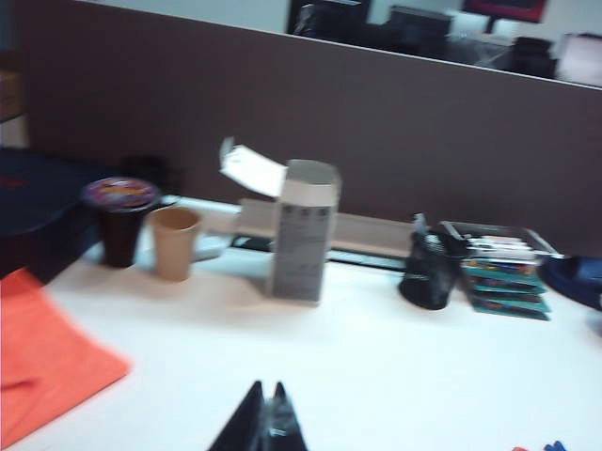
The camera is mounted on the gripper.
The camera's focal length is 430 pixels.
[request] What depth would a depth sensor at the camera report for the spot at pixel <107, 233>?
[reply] roughly 60.7 centimetres
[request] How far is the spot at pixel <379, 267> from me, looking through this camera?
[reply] roughly 76.8 centimetres
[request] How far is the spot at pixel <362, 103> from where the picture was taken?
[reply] roughly 75.9 centimetres
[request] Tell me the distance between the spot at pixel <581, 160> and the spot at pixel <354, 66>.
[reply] roughly 45.5 centimetres
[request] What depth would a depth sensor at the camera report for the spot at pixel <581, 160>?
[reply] roughly 79.0 centimetres
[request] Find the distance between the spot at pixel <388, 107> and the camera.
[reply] roughly 75.9 centimetres
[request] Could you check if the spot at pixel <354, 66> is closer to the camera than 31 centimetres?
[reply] no
